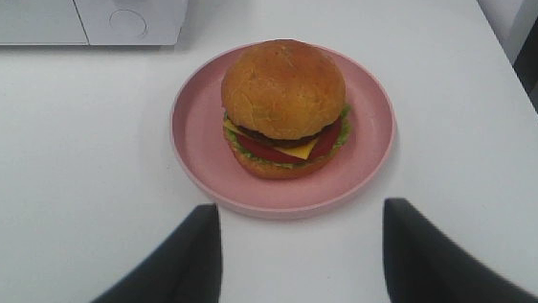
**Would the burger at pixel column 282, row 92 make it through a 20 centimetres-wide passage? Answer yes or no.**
Yes.

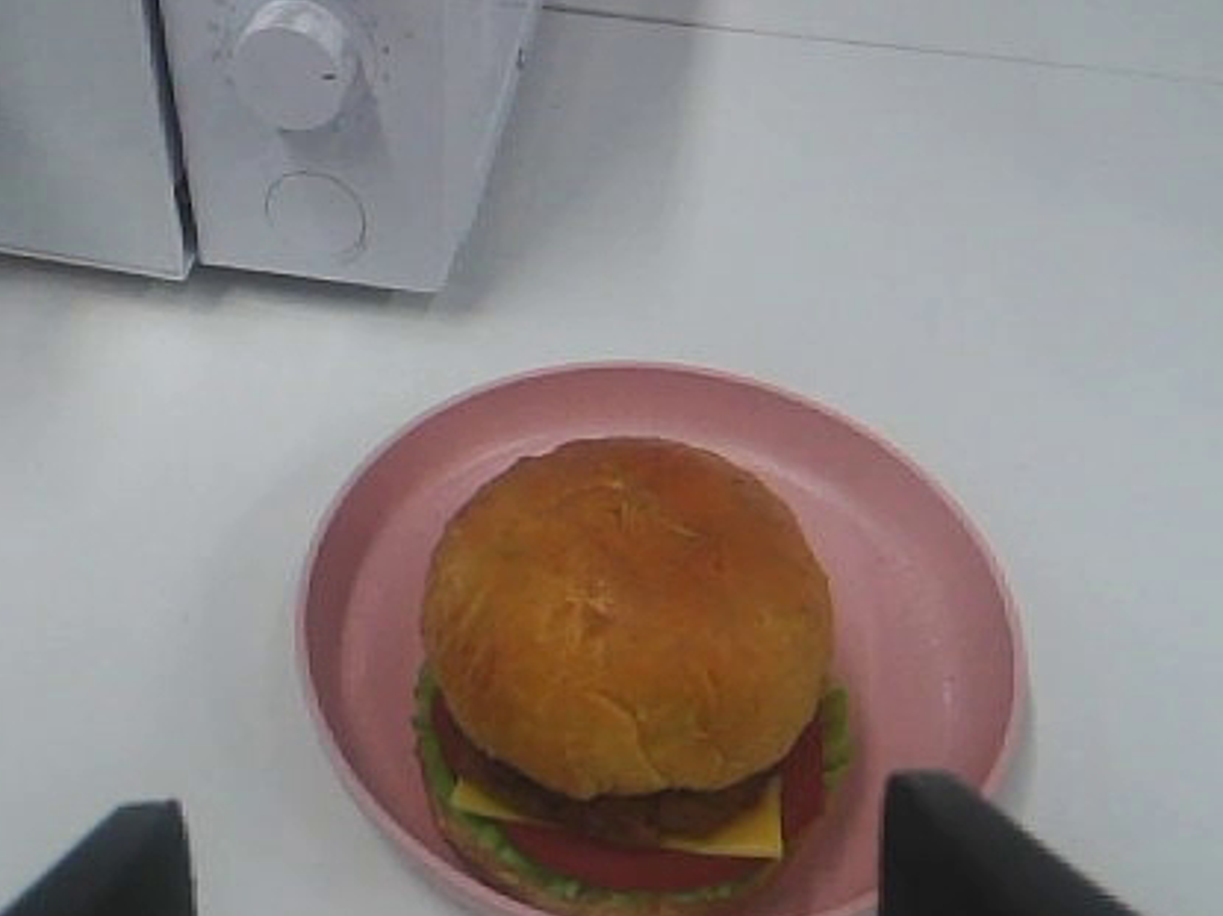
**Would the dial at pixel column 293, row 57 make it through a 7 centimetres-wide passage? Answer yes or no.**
Yes.

